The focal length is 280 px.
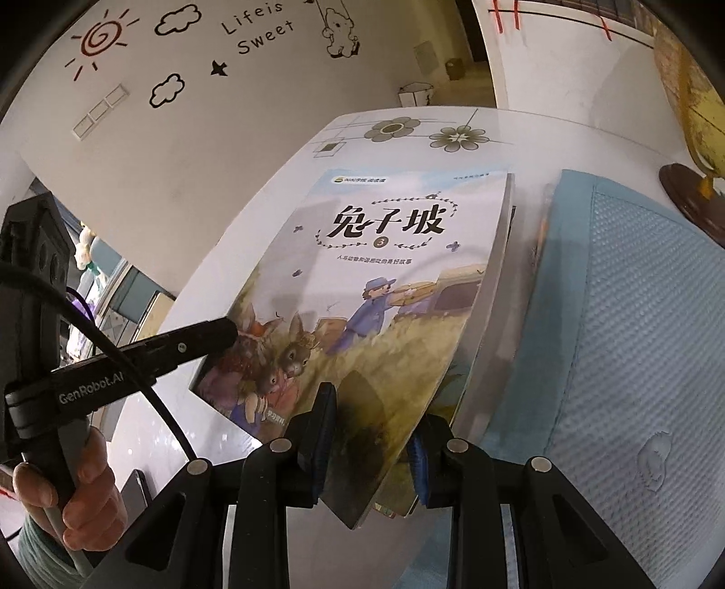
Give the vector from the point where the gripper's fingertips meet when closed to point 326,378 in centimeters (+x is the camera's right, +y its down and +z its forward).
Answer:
(-2.2, -0.7, 1.4)

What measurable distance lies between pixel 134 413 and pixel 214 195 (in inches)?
43.02

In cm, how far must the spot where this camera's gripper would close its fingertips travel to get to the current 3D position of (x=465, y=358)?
5.3

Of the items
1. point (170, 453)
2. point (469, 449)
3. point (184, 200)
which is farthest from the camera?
point (184, 200)

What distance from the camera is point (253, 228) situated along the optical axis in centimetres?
33.7

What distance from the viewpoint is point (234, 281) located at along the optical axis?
0.962 ft

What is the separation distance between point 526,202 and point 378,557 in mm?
285

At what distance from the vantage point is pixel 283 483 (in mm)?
68

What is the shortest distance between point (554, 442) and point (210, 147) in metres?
1.38

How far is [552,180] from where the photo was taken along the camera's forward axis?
0.664 ft

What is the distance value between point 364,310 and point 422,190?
0.10 meters

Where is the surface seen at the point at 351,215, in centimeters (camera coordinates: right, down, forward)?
(-1.1, -7.9, 20.1)

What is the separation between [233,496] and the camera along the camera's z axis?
0.214 ft

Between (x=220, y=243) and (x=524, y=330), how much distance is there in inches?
15.19

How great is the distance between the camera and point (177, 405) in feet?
0.78

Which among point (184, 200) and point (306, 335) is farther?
point (184, 200)

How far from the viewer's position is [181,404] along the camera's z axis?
236 mm

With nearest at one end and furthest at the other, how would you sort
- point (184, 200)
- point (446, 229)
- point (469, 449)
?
point (469, 449)
point (446, 229)
point (184, 200)

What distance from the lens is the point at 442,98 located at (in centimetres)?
190.0

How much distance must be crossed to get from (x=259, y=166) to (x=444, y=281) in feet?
4.47

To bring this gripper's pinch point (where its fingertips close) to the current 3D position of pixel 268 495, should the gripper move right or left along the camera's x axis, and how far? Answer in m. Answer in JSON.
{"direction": "left", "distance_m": 0.026}

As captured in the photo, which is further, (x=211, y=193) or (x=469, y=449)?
(x=211, y=193)

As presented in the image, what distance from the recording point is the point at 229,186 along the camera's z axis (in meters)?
1.07

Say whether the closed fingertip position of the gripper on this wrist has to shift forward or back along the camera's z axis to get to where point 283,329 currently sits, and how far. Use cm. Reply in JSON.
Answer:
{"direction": "forward", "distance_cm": 4.2}

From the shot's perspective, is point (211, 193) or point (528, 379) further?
point (211, 193)

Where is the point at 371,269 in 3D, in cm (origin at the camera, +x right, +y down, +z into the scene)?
(0.3, -3.1, 17.0)

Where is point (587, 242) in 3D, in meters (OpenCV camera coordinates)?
(0.166, -0.060, 0.156)
